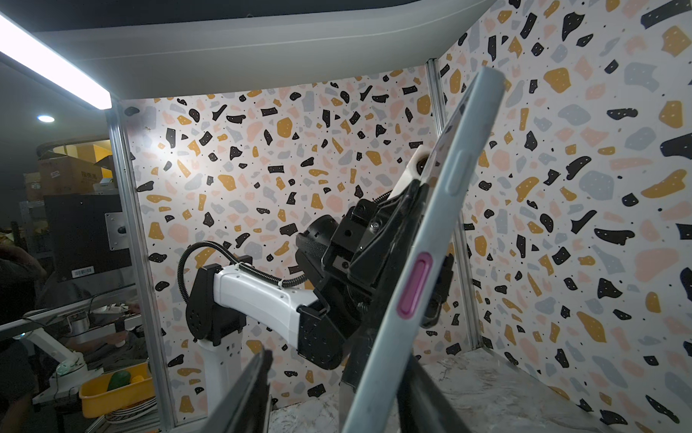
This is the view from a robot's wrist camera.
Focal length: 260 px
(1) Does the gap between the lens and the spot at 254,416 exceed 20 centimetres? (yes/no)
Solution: no
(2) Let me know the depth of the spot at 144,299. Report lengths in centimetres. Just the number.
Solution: 71.6
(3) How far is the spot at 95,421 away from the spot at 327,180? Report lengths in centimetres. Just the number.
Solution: 104.4
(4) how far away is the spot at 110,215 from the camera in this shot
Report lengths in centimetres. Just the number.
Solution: 78.5
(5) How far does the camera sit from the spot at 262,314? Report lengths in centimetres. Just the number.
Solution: 35.2
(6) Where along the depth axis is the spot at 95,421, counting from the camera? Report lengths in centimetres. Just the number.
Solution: 77.7
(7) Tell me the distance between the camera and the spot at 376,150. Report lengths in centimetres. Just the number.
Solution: 92.2
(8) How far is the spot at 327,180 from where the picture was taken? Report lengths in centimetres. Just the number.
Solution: 88.6
